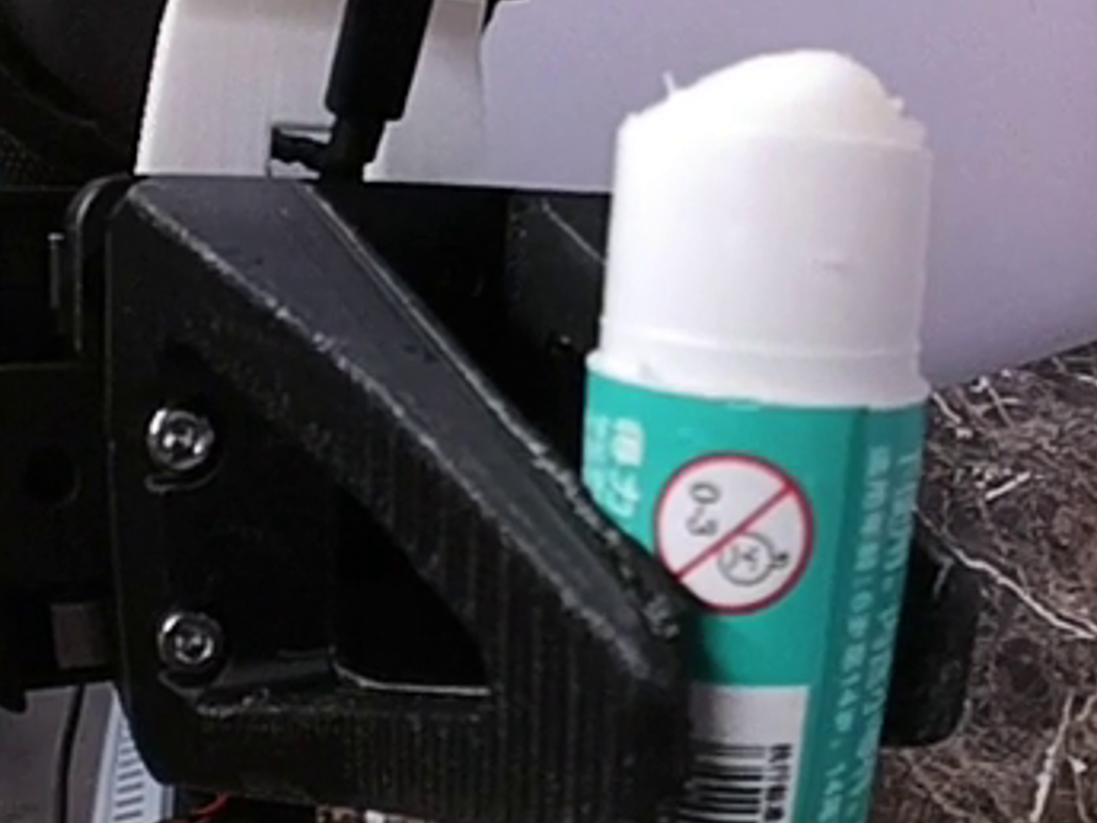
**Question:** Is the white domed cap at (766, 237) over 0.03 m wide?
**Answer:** no

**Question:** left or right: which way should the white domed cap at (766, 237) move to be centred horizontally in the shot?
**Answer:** left

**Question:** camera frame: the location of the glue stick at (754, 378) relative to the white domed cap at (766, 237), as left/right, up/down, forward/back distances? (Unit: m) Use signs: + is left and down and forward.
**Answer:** [+0.001, +0.008, +0.001]

